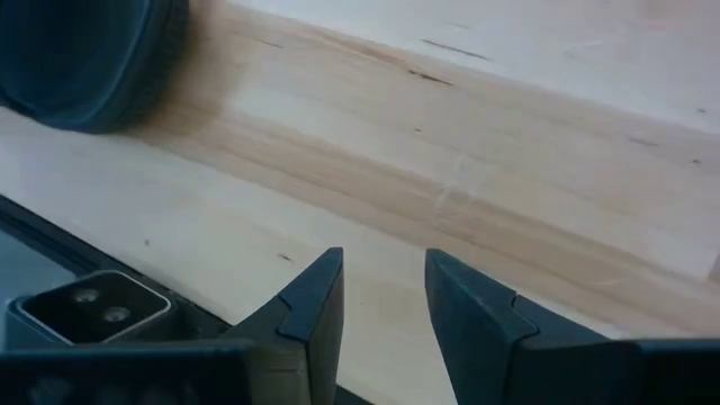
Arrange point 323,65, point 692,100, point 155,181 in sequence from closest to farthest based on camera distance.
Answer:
1. point 692,100
2. point 323,65
3. point 155,181

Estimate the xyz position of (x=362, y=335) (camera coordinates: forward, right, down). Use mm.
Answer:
(157, 2, 57)

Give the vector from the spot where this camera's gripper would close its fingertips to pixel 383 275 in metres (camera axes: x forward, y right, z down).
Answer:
(0.043, 0.000, 0.011)

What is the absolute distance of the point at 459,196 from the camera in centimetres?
14.1

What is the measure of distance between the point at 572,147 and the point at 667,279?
0.054 meters

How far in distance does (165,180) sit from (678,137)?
0.212 meters

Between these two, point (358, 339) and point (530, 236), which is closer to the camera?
point (530, 236)

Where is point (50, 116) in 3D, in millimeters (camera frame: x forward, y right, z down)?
(172, -145, -41)

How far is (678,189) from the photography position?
0.390 feet

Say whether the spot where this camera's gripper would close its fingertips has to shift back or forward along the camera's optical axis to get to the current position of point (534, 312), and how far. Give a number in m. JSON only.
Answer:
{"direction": "back", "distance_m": 0.041}

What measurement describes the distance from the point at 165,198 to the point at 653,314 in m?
0.211

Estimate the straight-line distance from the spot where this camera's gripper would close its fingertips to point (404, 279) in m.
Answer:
0.043

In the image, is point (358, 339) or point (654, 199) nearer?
point (654, 199)

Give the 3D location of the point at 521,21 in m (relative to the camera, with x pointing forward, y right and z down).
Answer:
(0.130, 0.058, -0.065)

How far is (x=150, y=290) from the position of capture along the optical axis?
0.576 feet

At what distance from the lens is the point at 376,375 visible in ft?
0.513

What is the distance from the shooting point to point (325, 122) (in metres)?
0.156

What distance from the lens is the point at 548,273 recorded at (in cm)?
13.3

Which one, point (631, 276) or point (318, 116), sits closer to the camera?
point (631, 276)

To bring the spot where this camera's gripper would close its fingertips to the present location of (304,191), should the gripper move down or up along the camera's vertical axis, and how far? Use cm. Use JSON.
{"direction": "up", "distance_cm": 2.3}

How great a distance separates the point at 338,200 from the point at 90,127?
0.125 metres

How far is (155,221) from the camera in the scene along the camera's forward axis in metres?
0.188

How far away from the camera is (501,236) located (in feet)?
0.450

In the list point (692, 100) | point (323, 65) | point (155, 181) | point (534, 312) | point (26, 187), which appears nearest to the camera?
point (534, 312)

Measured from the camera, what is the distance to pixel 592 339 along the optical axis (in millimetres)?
60

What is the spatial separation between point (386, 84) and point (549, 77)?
0.059 metres

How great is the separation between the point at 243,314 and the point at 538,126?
15.0 cm
